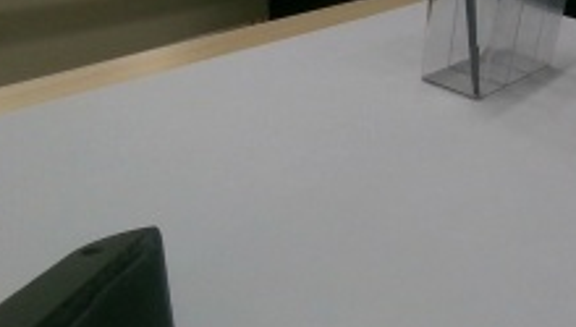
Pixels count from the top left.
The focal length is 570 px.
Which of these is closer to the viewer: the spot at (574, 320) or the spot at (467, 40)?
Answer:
The spot at (574, 320)
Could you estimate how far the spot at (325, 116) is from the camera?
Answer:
40.3 centimeters
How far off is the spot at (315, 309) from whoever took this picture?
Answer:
23.8 centimeters
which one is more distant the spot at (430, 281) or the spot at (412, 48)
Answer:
The spot at (412, 48)
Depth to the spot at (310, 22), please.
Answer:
64.4 centimeters
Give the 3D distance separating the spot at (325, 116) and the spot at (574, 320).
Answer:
22.6 centimeters
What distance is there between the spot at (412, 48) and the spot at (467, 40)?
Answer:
11.6 centimeters
